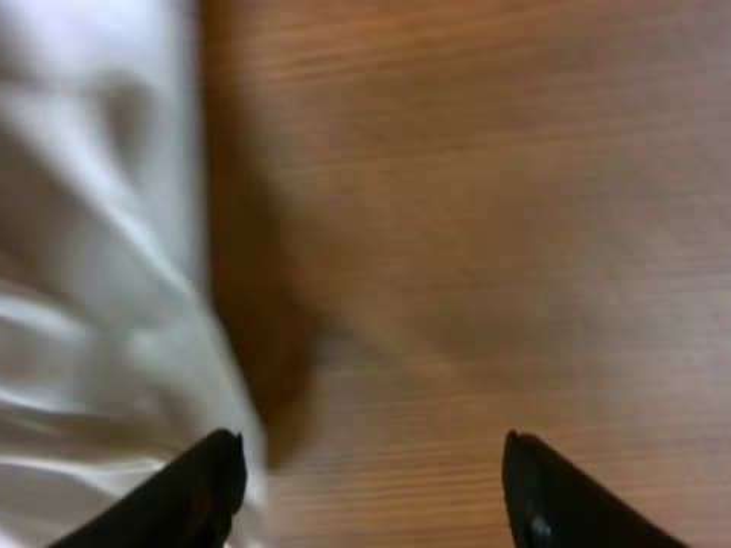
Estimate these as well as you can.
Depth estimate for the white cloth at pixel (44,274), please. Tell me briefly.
The estimated depth of the white cloth at pixel (44,274) from the camera is 0.15m.
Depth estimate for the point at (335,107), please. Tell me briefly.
The estimated depth of the point at (335,107) from the camera is 0.12m.
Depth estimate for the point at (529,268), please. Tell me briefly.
The estimated depth of the point at (529,268) from the camera is 0.14m.
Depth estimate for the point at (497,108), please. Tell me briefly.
The estimated depth of the point at (497,108) from the camera is 0.12m.
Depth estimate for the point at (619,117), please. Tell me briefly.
The estimated depth of the point at (619,117) from the camera is 0.12m.
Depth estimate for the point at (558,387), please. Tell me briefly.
The estimated depth of the point at (558,387) from the camera is 0.15m.
